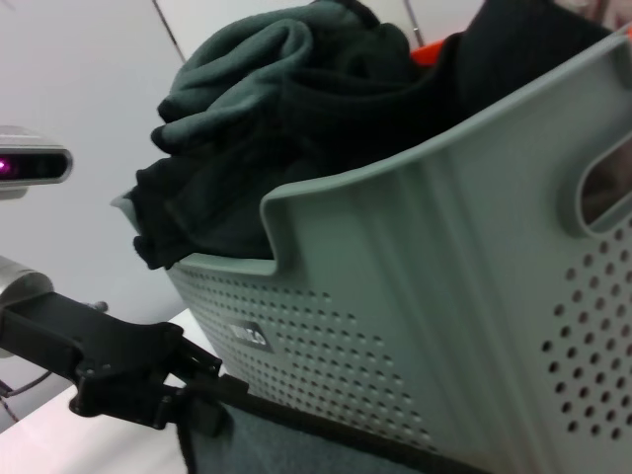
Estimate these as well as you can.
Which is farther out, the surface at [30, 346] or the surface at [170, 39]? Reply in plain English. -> Out of the surface at [30, 346] and the surface at [170, 39], the one further from the camera is the surface at [170, 39].
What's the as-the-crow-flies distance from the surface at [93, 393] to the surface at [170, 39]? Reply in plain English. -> Straight-line distance, the surface at [93, 393] to the surface at [170, 39]: 571 mm.
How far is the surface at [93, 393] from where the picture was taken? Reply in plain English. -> The surface at [93, 393] is at a depth of 342 mm.
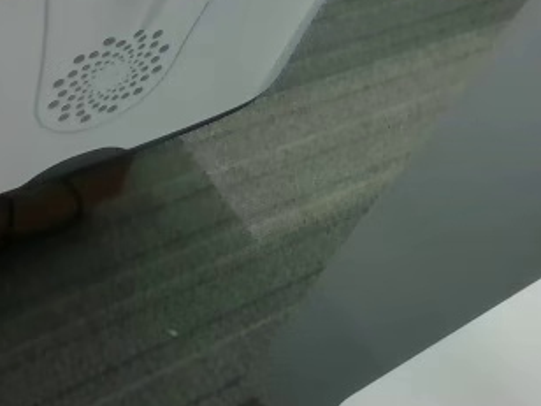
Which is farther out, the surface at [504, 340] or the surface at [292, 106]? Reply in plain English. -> Out of the surface at [504, 340] and the surface at [292, 106], the one further from the camera is the surface at [292, 106].
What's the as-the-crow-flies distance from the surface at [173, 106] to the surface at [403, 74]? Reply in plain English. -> Straight-line distance, the surface at [173, 106] to the surface at [403, 74]: 1703 mm.
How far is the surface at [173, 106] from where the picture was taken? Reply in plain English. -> The surface at [173, 106] is at a depth of 381 mm.
